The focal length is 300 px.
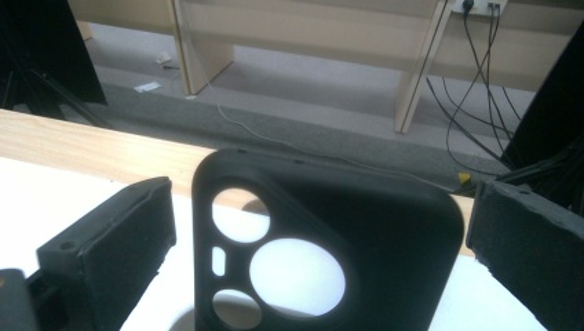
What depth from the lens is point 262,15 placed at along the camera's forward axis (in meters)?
1.385

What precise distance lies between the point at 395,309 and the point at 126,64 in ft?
7.759

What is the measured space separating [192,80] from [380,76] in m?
1.274

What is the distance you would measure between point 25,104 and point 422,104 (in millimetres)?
2027

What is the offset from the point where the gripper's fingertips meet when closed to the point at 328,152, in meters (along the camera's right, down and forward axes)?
(0.166, -0.072, 1.329)

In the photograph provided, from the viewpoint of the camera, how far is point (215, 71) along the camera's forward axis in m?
1.880

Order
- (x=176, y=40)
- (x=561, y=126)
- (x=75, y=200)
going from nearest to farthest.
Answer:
(x=75, y=200) → (x=561, y=126) → (x=176, y=40)

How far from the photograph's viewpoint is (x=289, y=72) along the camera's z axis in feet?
6.842

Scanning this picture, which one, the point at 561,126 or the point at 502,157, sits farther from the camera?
the point at 502,157

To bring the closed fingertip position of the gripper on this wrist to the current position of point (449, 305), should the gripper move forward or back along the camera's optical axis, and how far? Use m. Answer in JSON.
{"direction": "forward", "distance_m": 0.106}

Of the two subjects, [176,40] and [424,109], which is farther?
[424,109]

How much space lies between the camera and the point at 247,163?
8.2cm

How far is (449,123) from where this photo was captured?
1.678 m

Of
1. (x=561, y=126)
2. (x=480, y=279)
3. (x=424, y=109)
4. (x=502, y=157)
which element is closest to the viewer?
(x=480, y=279)

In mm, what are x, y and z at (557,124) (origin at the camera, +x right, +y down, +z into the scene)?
(868, -135, 975)

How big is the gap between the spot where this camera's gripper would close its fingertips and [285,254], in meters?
0.146

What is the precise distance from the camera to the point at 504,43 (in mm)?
1194

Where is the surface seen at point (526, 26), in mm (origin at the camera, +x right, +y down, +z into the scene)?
(904, -536, 1147)

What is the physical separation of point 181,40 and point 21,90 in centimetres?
70.4

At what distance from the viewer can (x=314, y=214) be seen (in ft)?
0.266

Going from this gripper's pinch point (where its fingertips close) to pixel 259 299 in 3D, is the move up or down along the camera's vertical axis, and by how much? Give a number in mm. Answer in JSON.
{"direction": "down", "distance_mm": 36}

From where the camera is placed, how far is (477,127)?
1.667m

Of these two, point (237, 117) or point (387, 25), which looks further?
point (237, 117)

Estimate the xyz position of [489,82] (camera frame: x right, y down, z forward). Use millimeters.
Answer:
(858, -365, 1292)

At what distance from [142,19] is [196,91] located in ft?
1.439

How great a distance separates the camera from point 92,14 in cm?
156.0

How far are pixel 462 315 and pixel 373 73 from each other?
2.133 metres
